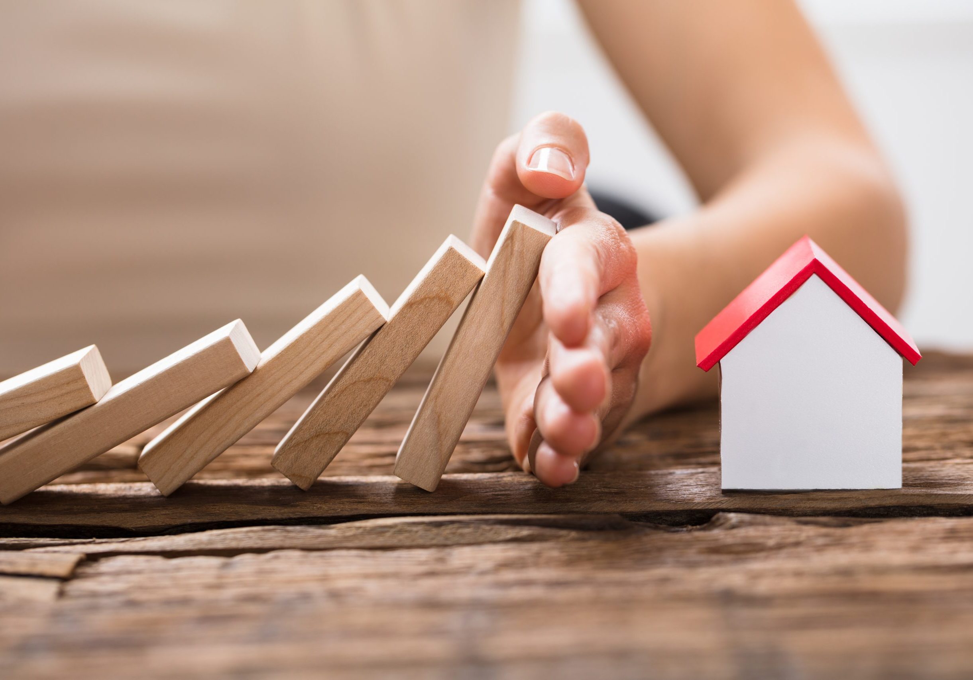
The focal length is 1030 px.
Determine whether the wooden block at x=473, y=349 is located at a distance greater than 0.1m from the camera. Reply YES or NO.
YES
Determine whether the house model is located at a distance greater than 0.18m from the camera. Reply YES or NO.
YES
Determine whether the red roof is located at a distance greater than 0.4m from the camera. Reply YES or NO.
NO
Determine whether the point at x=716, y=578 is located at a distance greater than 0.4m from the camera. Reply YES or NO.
NO
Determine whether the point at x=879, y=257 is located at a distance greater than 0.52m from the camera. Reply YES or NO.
NO
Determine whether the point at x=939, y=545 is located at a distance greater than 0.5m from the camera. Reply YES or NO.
NO
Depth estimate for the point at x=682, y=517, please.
~0.241m
